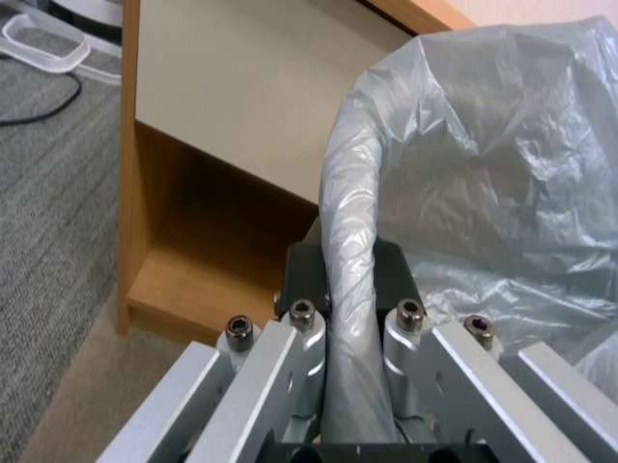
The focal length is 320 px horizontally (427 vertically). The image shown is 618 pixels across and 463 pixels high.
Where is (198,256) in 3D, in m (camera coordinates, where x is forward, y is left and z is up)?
(0.490, 0.171, -0.032)

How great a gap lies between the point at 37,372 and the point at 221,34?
0.387 metres

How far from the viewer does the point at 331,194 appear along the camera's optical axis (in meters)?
0.111

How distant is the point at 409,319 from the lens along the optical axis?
0.086 m

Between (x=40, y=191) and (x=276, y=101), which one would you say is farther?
(x=40, y=191)

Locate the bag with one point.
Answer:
(351, 257)

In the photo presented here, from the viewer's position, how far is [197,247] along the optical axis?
0.498 m

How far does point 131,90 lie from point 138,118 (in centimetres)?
2.1

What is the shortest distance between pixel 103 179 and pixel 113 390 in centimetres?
32.6

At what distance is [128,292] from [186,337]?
0.310 ft

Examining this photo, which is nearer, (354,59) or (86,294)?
(354,59)

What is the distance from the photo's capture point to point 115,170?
61.6cm

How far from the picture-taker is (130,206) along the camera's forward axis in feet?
1.115

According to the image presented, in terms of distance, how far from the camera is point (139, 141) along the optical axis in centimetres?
31.8

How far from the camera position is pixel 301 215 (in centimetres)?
65.7

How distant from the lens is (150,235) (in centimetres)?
44.5

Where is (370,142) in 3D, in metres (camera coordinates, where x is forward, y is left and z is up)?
(0.117, -0.023, 0.025)

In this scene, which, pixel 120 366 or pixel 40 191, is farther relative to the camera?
pixel 40 191
